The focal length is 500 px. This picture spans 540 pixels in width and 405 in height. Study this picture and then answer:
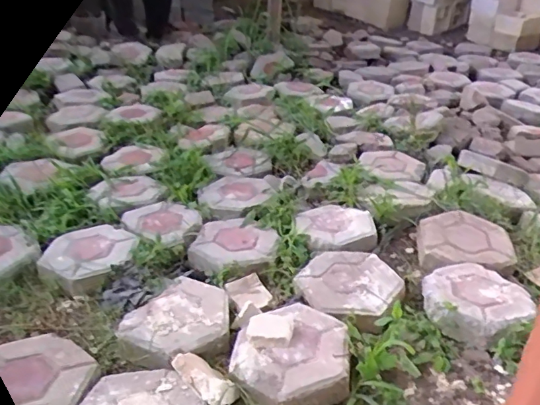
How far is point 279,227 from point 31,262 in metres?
0.54

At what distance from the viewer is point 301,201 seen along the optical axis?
129.4 cm

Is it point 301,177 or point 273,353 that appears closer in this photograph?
point 273,353

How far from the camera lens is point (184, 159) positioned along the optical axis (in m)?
1.39

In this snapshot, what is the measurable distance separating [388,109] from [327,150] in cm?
46.3

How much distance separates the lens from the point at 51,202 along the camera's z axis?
46.60 inches

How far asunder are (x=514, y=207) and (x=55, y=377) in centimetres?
113.5

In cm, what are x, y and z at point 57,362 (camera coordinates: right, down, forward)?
(-33.6, 25.3, 78.9)

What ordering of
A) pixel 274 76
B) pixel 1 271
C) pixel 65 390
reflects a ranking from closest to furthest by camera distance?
pixel 65 390 → pixel 1 271 → pixel 274 76

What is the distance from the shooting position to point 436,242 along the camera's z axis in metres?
1.08

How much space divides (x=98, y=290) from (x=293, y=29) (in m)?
2.13

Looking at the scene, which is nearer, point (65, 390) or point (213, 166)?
point (65, 390)

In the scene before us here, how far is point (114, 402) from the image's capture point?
29.06 inches

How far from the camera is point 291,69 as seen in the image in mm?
2316

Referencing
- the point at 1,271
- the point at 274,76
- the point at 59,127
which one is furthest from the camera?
the point at 274,76

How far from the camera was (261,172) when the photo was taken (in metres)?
1.41

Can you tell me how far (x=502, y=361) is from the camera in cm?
84.7

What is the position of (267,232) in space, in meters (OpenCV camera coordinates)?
(-0.006, 0.069, 1.152)

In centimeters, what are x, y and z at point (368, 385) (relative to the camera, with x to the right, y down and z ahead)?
(16.3, 30.2, 82.2)

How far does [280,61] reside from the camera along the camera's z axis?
7.595 ft

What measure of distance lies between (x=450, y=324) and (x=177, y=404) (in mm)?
504

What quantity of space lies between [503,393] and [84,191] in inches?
39.03

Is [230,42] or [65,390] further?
[230,42]
